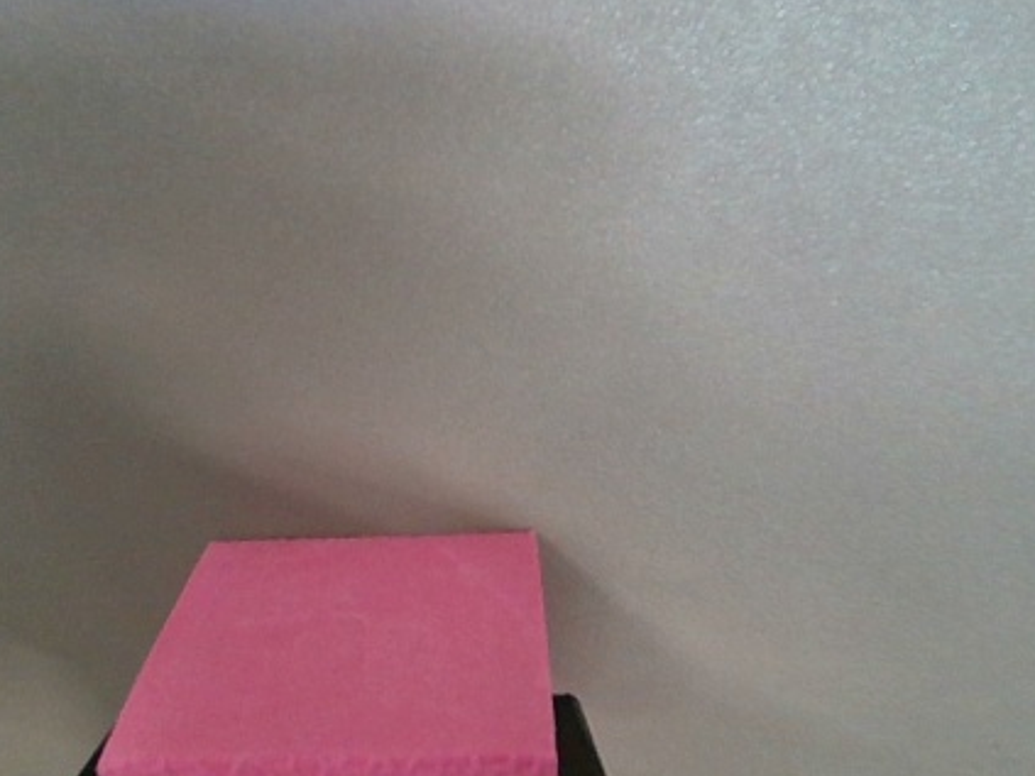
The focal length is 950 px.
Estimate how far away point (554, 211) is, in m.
0.152
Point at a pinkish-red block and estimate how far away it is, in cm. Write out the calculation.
Pixel: (331, 764)
Edges: (103, 753), (554, 753)
Size in the image = 554 − 103 = 451 px
Real size ≈ 5.7 cm
Distance from the camera = focal length × real size ÷ size in the image = 950 × 5.7 ÷ 451 = 12.0 cm
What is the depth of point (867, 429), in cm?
16.0
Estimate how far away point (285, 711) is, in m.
0.126
